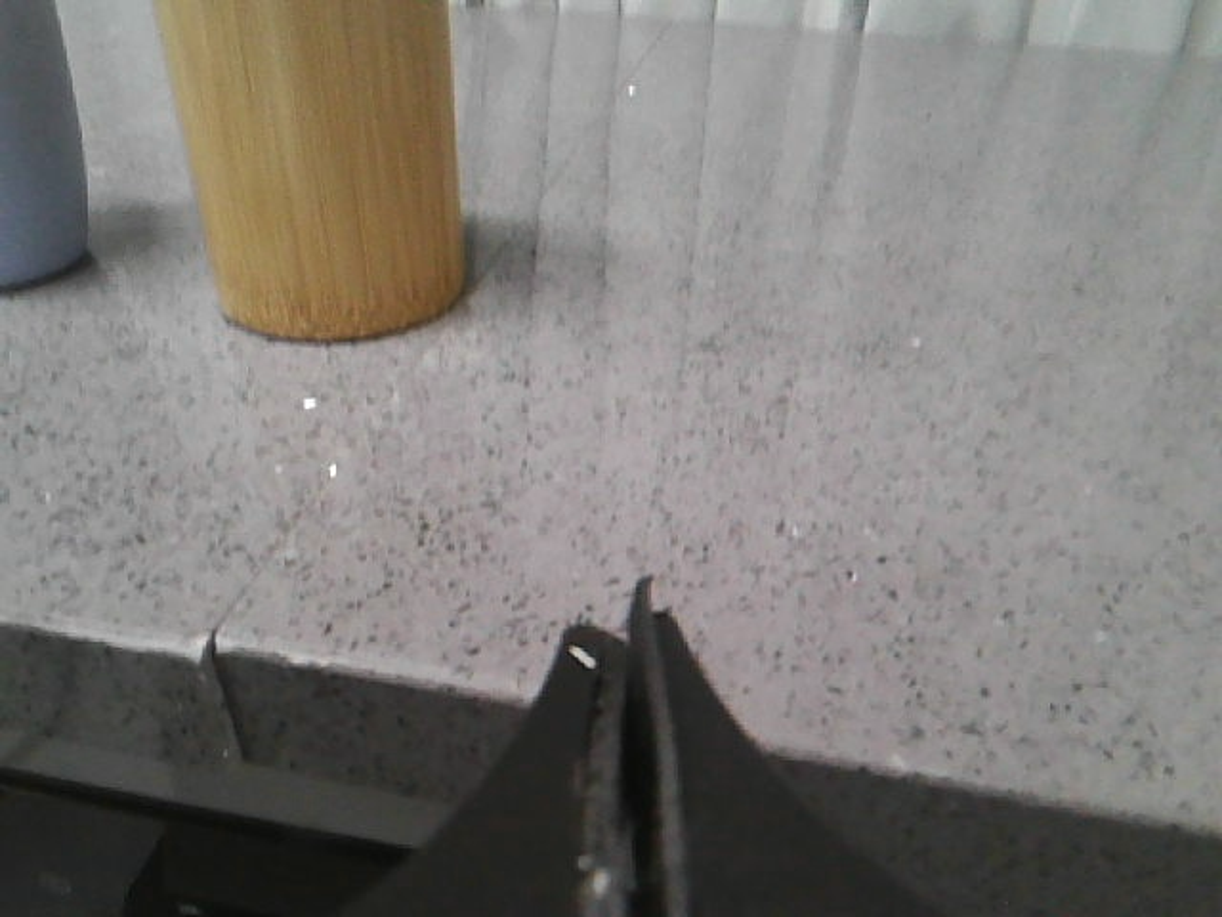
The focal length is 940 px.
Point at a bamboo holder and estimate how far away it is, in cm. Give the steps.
Location: (316, 104)
Opposite edges: (194, 173), (455, 157)
Size in pixels = √((455 − 194)² + (173 − 157)²) = 261 px
Actual size ≈ 7.5 cm
Depth = focal length × actual size / size in pixels = 940 × 7.5 / 261 = 27.0 cm
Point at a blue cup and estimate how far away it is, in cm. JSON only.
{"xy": [44, 205], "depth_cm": 30.9}
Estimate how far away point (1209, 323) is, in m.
0.318
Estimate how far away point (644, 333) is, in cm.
30.3
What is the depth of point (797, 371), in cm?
28.5
